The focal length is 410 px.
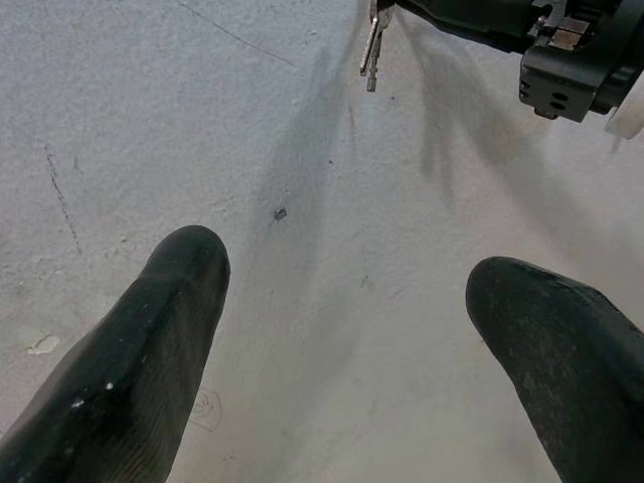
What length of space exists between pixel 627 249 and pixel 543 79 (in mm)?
295

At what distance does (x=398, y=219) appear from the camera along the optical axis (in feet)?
0.898

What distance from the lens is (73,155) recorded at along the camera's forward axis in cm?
19.1

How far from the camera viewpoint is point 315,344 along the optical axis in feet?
0.966

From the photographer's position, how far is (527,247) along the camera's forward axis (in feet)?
1.073

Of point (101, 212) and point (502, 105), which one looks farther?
point (502, 105)

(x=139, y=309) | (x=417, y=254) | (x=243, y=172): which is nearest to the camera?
(x=139, y=309)

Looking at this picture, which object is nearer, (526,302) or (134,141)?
(526,302)

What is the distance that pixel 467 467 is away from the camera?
439 mm

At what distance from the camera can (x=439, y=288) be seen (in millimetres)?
314

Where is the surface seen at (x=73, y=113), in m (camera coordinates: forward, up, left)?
(0.184, 0.058, 0.114)

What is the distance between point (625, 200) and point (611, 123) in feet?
0.767

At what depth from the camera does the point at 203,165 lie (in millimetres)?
214

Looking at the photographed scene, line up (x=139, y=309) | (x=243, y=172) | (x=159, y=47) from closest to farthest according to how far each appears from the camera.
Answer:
(x=139, y=309)
(x=159, y=47)
(x=243, y=172)

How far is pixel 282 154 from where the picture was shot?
0.227 m

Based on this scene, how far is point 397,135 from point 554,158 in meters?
0.131

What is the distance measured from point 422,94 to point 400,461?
335mm

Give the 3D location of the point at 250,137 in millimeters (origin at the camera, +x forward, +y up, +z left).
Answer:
(217, 55, 41)

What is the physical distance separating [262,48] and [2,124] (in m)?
0.119

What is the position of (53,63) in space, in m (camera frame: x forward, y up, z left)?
(0.174, 0.076, 0.116)

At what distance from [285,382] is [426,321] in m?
0.118

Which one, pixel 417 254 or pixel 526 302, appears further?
pixel 417 254

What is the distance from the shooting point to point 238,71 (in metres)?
0.201
